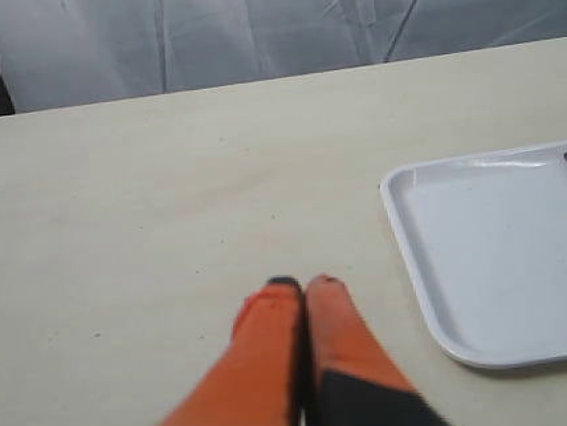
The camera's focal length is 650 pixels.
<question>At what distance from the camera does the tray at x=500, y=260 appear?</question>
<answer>0.413 metres</answer>
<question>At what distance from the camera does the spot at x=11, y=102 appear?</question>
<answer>0.866 metres</answer>
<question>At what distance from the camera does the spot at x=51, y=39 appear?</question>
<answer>0.804 metres</answer>
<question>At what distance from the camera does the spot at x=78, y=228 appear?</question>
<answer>0.518 metres</answer>
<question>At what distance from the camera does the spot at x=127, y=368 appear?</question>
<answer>0.391 metres</answer>
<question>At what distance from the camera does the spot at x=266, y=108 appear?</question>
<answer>0.646 metres</answer>
